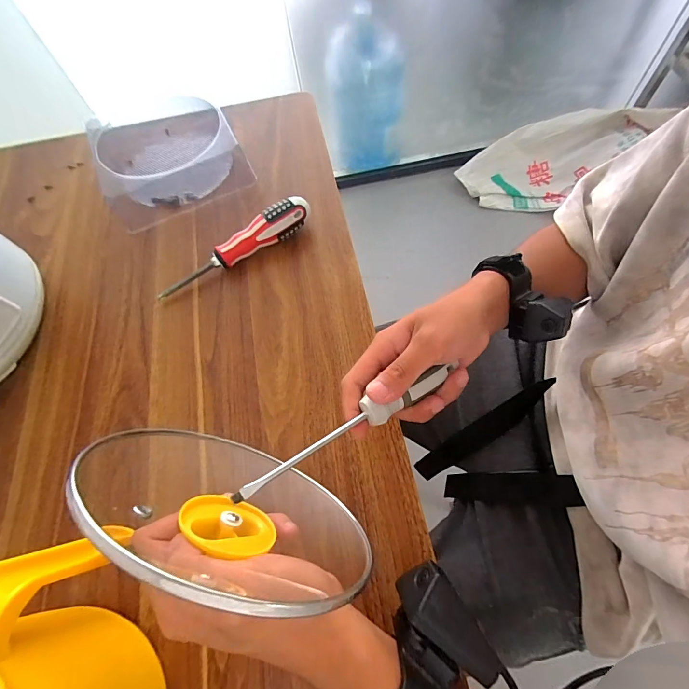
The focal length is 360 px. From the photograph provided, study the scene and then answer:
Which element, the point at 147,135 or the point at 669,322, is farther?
the point at 147,135

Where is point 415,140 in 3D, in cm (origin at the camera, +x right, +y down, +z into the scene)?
(27.5, -78.2, 134.5)

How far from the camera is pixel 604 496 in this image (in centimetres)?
28.9

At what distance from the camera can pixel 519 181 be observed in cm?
135.2

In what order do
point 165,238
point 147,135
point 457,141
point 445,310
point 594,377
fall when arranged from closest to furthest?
point 445,310
point 594,377
point 165,238
point 147,135
point 457,141

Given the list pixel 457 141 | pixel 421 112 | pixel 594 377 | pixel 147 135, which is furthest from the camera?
pixel 457 141

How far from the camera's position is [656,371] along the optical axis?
23.9 cm

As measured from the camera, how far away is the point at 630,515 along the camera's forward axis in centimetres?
25.7

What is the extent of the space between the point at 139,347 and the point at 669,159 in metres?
0.483

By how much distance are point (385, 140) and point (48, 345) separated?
1286 mm

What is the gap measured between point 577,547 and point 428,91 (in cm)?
134.5

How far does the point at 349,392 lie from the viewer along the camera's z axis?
25.7 cm

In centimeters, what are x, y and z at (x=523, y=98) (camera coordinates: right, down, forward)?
(67.7, -92.5, 130.4)

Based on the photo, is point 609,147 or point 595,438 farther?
point 609,147

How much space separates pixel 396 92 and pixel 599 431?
4.088 feet

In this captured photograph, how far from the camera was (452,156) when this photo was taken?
56.58 inches

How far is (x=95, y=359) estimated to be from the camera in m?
0.369

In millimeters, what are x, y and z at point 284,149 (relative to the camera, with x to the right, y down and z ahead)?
(-80, -267, 489)

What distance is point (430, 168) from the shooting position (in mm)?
1457

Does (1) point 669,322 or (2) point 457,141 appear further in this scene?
(2) point 457,141

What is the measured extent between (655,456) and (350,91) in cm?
124.4

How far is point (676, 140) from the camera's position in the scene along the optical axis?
24.3 centimetres

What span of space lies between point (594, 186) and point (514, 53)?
1170mm
